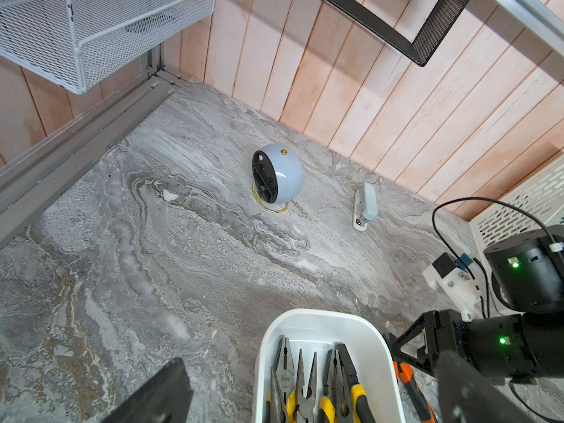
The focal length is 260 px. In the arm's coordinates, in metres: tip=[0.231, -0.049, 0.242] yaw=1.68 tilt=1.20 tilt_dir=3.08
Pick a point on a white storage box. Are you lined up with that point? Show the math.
White storage box: pixel (385, 364)
Where the gripper would land if lowered straight down: (217, 417)
Offset right in the image ≈ 0.177 m
Offset up in the image ≈ 0.050 m
Image right, in the arm's axes = (cos(yaw), sin(yaw)) = (cos(1.68), sin(1.68)) = (-0.109, 0.994)
Image up, in the arm's axes = (-sin(yaw), cos(yaw)) = (-0.994, -0.109)
Move = offset right × image right + offset up × image up = 0.177 × (-0.109, 0.994) + 0.050 × (-0.994, -0.109) = (-0.069, 0.170) m
Goal = tip + move = (0.231, -0.049) + (-0.069, 0.170) = (0.162, 0.121) m
Distance to move = √((-0.069)² + 0.170²) = 0.183 m
Lined up (within 0.02 m)? 0.183 ≥ 0.02, so no
